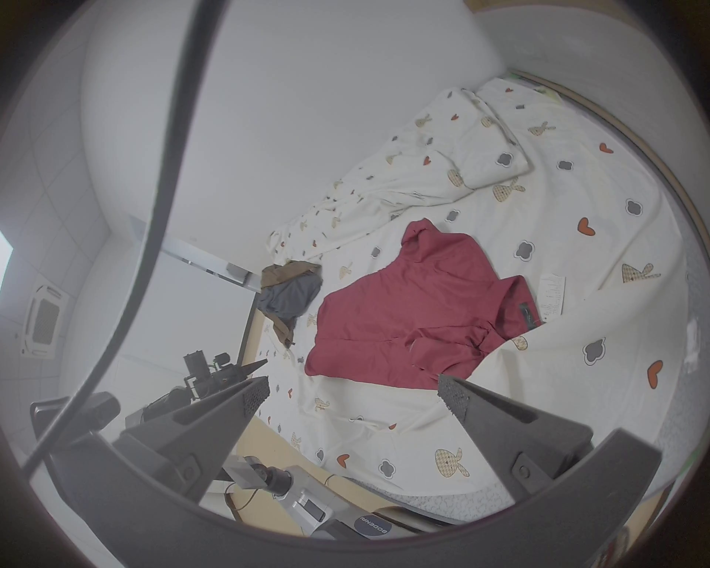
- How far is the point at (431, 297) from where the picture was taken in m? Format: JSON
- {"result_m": 0.43}
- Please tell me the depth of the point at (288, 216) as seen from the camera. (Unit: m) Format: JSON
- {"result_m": 1.42}
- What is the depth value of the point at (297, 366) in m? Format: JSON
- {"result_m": 0.74}
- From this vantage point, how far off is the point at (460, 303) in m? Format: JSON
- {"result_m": 0.37}
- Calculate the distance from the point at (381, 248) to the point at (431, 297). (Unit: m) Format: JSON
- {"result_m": 0.29}
